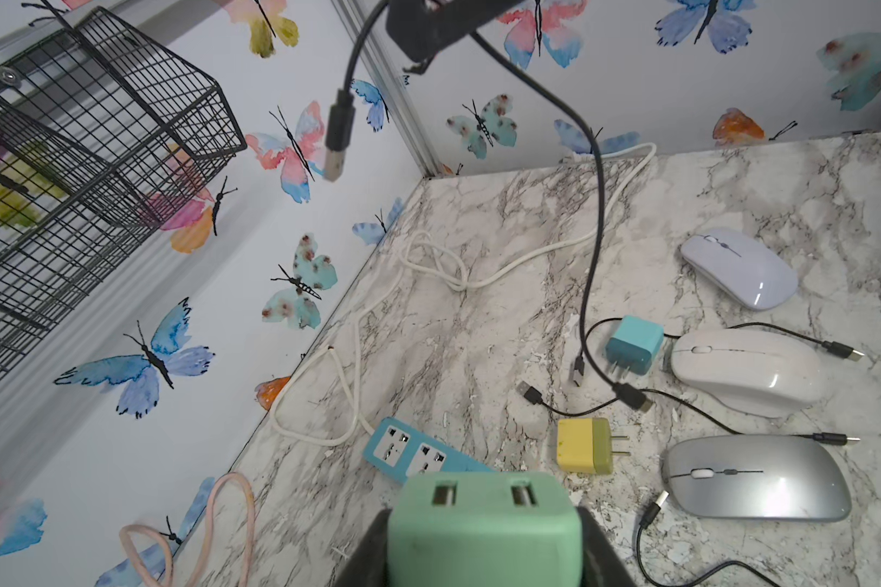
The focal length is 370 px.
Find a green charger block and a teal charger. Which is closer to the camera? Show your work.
Green charger block: pixel (484, 548), depth ≈ 7.0 cm
Teal charger: pixel (632, 347), depth ≈ 35.7 cm
Depths: 7.0 < 35.7
Answer: green charger block
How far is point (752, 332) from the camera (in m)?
0.33
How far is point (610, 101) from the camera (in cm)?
58.2
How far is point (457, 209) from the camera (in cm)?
65.3
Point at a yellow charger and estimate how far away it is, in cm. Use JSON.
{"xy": [584, 452], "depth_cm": 31.6}
